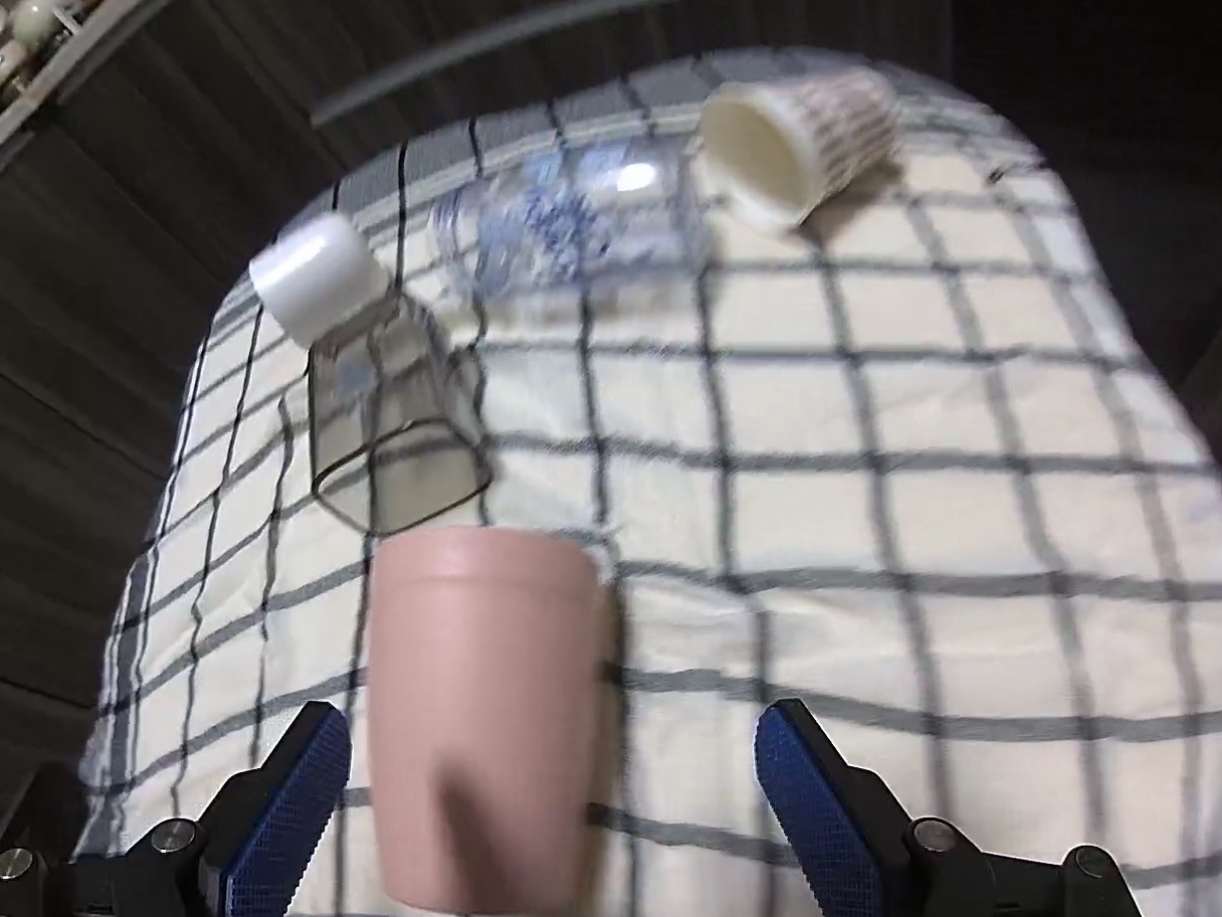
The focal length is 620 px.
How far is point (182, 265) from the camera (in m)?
0.963
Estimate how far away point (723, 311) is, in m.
0.260
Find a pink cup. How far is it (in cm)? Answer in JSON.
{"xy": [483, 622], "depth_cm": 16.6}
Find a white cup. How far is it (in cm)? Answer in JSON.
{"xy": [785, 146], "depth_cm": 21.8}
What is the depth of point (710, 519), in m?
0.225
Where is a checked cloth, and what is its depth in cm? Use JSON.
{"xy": [880, 468], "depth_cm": 20.6}
